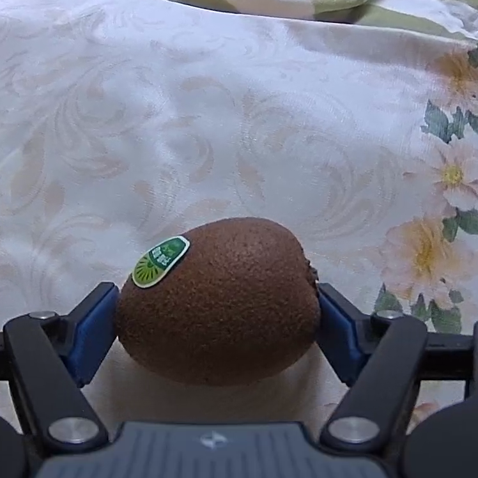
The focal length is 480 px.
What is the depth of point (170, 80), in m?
0.23
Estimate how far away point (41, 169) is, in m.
0.21
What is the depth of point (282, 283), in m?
0.12
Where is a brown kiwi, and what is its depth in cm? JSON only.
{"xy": [232, 312], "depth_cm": 11.1}
